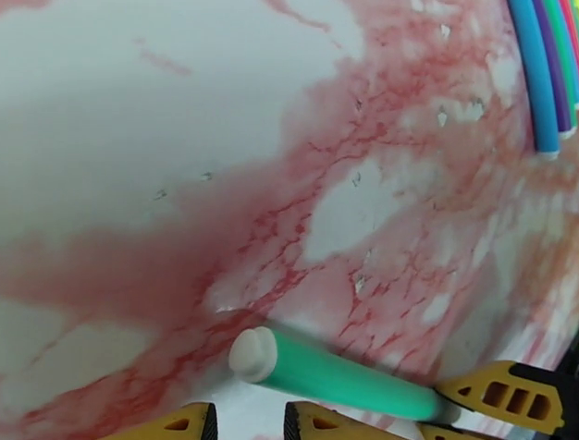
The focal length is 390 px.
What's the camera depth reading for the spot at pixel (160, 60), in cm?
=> 8.0 centimetres.
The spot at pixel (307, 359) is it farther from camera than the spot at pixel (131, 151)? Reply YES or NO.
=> YES.
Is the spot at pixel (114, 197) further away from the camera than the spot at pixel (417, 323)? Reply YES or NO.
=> NO.
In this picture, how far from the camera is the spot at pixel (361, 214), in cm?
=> 11.9 centimetres.
